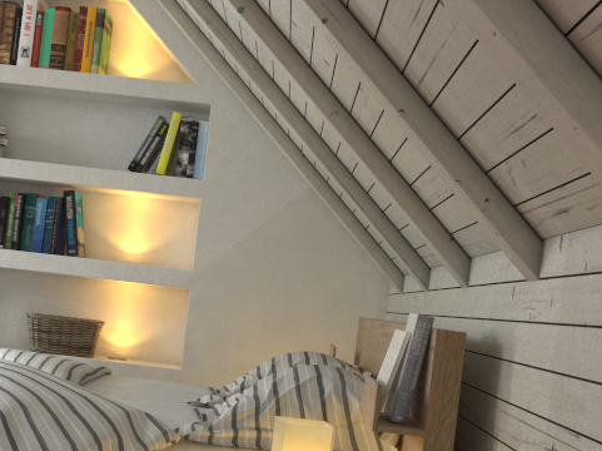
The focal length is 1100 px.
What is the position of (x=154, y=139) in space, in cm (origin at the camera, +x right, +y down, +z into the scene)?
(-52, -30, 391)

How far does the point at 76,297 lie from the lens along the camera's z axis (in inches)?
159

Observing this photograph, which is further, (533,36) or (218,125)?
(218,125)

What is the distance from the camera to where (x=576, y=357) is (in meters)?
1.32

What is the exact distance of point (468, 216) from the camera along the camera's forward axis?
1.90m

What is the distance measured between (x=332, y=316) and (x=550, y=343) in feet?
7.88

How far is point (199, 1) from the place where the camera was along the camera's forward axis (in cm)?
282

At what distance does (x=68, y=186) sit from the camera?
156 inches

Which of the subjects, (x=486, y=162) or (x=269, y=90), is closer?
(x=486, y=162)

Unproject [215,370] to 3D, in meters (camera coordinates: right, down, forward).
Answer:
(-0.30, 0.51, 3.83)

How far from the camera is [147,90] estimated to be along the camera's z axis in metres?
3.89

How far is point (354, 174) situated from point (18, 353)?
1.06 m

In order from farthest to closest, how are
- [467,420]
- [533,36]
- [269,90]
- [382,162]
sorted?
[269,90] > [382,162] > [467,420] > [533,36]

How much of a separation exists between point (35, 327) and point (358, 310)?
44.7 inches

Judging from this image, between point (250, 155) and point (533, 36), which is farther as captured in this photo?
point (250, 155)

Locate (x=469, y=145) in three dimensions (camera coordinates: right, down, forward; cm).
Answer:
(23, -11, 155)

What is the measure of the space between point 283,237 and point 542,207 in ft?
8.00

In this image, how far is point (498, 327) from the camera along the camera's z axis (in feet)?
5.95

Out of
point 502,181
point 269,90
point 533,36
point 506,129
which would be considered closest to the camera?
point 533,36

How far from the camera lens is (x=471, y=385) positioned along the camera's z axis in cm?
200

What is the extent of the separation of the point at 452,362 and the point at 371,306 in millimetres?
2072

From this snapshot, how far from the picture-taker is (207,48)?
3418 mm

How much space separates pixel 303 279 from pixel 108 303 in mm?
754
